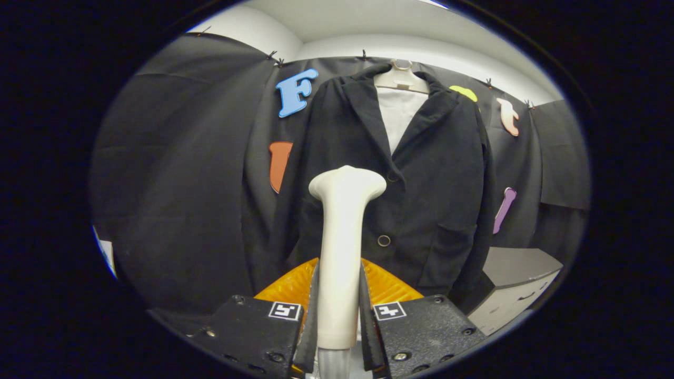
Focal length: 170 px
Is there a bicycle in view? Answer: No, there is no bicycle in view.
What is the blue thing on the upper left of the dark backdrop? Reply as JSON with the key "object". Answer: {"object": "letter F"}
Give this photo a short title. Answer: Gripper facing a hanging jacket
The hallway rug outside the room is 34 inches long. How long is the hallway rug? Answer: 34 inches
Using depth, how far is the cream garment steamer at pixel <342, 231> from pixel <286, 114>? Answer in cm. Answer: Approximately 74.3 cm.
